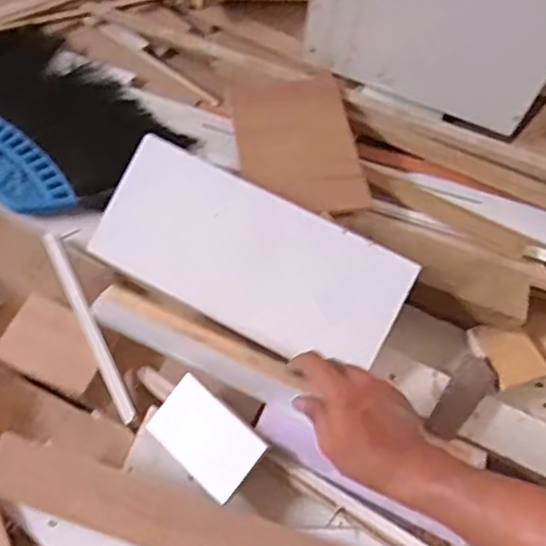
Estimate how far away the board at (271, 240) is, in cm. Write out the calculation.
Endpoints: (115, 193), (390, 329)
Actual span ≈ 33.1 cm
Span in pixels = √((390 − 115)² + (329 − 193)²) = 307 px
Focal length ≈ 620 px
Distance from the camera = focal length × actual span ÷ span in pixels = 620 × 33.1 ÷ 307 = 66.8 cm
